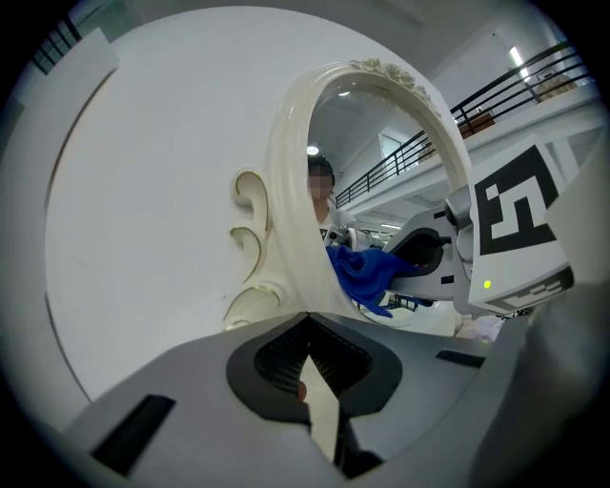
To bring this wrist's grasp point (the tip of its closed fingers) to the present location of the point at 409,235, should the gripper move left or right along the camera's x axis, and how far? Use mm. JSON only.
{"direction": "right", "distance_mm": 108}

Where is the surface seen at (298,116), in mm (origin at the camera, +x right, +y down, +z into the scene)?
(-10, -166, 154)

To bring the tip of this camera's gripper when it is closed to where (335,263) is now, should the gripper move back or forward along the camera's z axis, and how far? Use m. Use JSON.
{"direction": "forward", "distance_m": 0.053}

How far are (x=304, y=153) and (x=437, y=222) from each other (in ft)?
0.538

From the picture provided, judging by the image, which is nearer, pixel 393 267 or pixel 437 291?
pixel 437 291

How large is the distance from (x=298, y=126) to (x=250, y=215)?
0.130 m

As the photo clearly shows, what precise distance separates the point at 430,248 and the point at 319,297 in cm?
13.8

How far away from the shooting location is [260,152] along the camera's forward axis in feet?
0.485

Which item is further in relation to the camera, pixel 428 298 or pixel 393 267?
pixel 393 267

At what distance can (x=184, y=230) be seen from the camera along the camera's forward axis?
129mm

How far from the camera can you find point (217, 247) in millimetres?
139

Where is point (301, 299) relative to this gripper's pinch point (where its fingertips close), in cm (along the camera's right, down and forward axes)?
(-1.3, 1.2, 4.7)

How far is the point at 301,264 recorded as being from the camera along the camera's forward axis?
15.7 centimetres

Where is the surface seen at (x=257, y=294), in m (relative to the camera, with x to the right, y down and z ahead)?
(-0.053, 0.058, 0.148)

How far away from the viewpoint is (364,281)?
0.143m

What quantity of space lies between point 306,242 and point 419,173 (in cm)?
335.6

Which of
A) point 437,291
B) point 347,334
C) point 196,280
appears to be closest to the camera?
point 347,334

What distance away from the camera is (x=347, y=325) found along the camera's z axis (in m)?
0.083

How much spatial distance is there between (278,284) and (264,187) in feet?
0.353

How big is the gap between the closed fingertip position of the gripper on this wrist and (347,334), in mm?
41

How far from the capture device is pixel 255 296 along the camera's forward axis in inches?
5.83

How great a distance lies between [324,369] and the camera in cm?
8.4

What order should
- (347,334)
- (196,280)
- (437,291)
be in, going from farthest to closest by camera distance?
(196,280), (437,291), (347,334)

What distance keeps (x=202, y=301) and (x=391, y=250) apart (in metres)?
0.227

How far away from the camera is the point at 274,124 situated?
0.152 meters

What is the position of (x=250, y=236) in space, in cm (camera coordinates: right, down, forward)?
(-6.0, -0.6, 14.7)

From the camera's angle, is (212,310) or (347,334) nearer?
(347,334)
